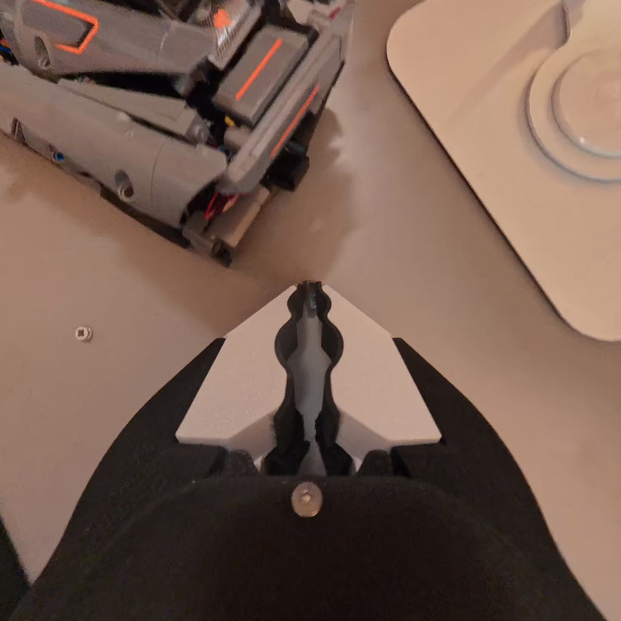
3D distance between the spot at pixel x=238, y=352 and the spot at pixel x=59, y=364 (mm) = 142
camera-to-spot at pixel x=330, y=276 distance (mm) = 157
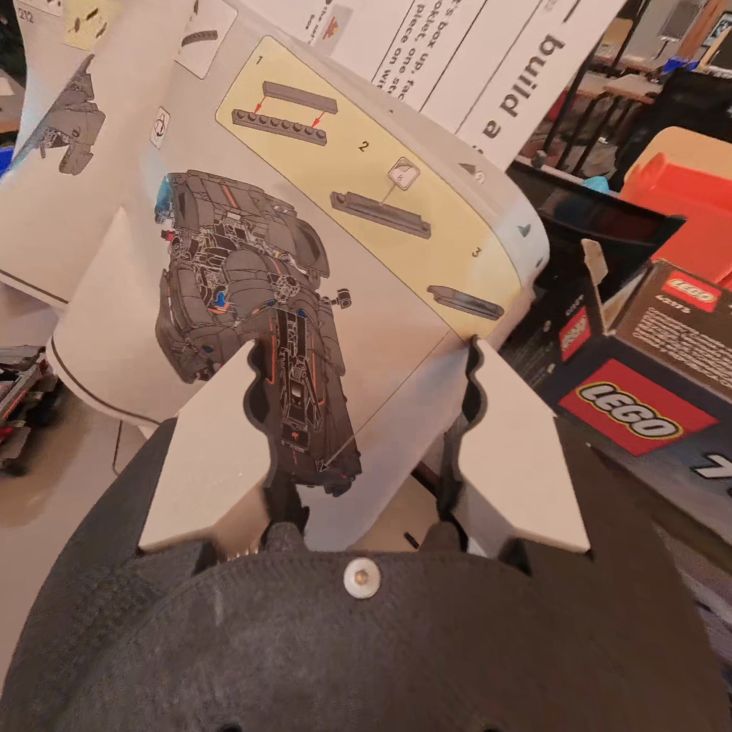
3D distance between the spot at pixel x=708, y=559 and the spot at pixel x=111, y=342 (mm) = 307
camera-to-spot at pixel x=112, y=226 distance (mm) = 170
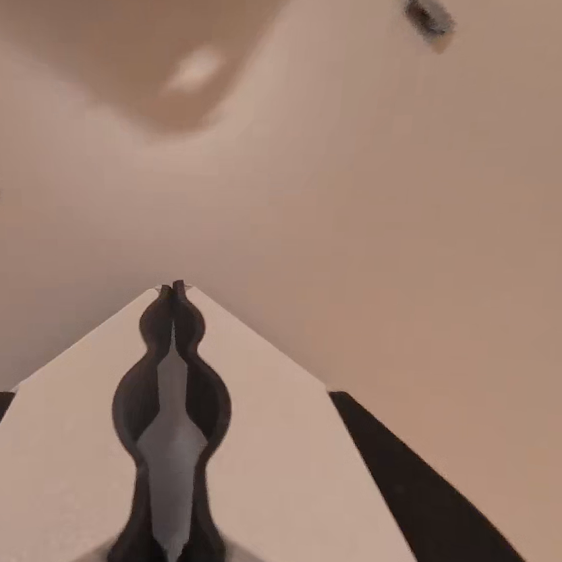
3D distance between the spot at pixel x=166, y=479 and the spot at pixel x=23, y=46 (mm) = 140
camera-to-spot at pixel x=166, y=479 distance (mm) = 146
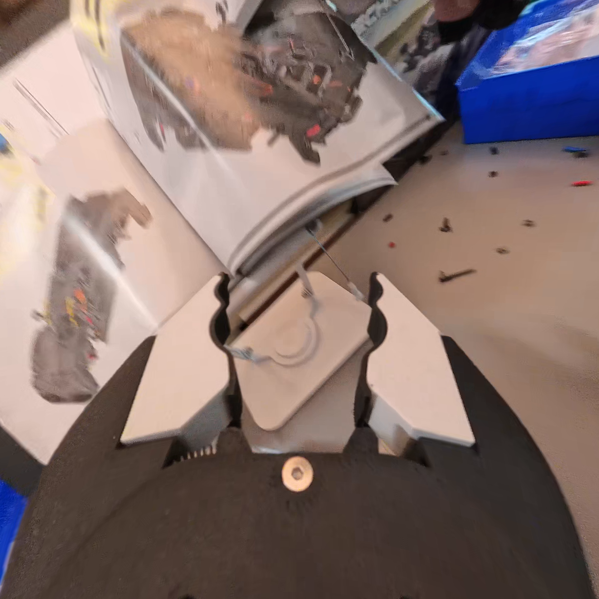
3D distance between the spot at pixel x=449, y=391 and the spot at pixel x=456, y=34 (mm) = 264
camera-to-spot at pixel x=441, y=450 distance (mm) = 57
